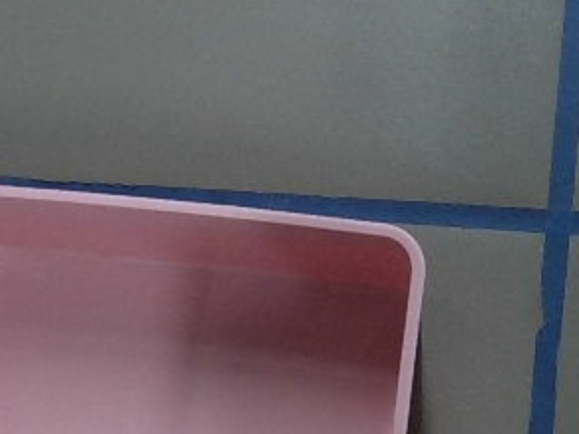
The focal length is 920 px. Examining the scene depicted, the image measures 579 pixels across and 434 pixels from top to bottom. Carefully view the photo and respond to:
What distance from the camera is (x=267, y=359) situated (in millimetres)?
400

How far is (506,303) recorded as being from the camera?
38.6 centimetres

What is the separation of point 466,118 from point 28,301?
215 mm

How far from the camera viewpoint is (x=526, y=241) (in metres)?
0.39

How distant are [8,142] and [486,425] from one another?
25.7 cm

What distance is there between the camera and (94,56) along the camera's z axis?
0.45m

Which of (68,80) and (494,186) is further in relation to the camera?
(68,80)

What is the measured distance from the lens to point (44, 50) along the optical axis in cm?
45.1

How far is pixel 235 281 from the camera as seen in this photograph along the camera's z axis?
1.342 feet

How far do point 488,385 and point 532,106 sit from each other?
0.397 ft

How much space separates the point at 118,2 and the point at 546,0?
0.20m

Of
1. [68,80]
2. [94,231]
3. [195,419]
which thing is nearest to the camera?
[94,231]

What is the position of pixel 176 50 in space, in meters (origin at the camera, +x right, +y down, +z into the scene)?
(-0.052, -0.076, 0.437)

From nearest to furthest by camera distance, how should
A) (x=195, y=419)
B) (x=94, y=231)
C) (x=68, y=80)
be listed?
(x=94, y=231) → (x=195, y=419) → (x=68, y=80)

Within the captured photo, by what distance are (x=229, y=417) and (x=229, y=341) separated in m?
0.03

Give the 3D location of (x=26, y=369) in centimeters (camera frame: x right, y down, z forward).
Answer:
(-12.0, 7.0, 42.2)

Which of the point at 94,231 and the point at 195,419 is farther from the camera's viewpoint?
the point at 195,419

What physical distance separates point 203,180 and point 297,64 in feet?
0.22

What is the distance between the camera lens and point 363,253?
0.34m

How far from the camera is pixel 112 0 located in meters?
0.45

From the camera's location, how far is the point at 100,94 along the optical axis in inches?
17.38

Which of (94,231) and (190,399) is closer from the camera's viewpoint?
(94,231)

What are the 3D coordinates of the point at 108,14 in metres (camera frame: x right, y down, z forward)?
(-0.085, -0.094, 0.447)
